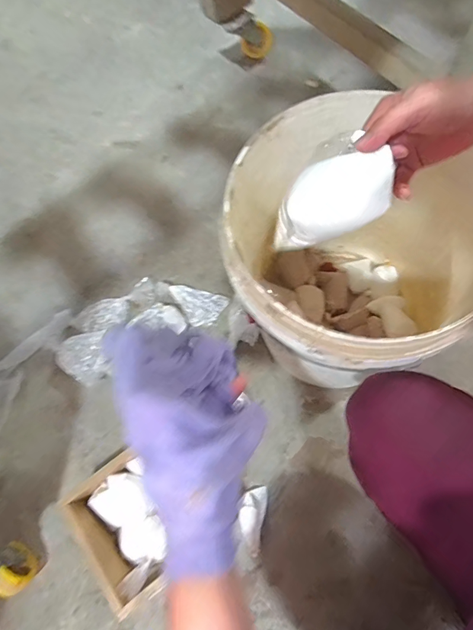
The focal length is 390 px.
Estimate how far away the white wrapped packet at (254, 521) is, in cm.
62.1
